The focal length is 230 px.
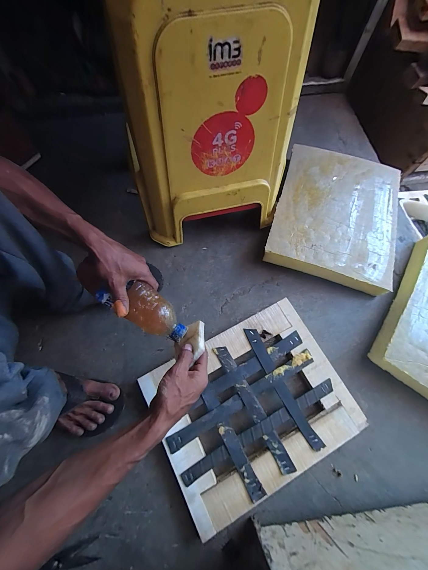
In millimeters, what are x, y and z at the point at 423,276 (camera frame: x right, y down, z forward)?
(502, -19, 547)

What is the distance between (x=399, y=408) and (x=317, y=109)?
2.966 ft

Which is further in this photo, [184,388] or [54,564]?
[54,564]

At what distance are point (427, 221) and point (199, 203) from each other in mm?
772

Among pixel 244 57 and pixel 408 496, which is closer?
pixel 244 57

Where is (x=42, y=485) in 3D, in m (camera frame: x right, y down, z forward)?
(-0.208, 0.243, 0.277)

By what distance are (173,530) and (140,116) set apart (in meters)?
0.74

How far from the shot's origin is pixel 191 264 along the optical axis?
622 millimetres

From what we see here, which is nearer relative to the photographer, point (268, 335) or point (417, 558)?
point (417, 558)

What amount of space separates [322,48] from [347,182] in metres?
0.48

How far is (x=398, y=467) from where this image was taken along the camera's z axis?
47.4 centimetres

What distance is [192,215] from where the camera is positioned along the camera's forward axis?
532mm

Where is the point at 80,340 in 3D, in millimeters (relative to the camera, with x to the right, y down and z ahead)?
(-318, 132, 546)

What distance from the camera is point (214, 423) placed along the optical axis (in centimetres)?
47.2

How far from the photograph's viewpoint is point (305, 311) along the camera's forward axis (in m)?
0.58

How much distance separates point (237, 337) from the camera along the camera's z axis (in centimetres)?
53.3

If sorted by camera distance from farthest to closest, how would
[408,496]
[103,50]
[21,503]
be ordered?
[103,50] > [408,496] > [21,503]

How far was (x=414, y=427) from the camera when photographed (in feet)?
1.63

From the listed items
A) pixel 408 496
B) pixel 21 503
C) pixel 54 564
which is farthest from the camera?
pixel 408 496

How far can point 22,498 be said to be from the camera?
0.875 ft

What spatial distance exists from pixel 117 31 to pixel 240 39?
0.487ft

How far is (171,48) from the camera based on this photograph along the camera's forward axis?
0.917 feet

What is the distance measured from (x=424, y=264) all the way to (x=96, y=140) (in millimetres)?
1085
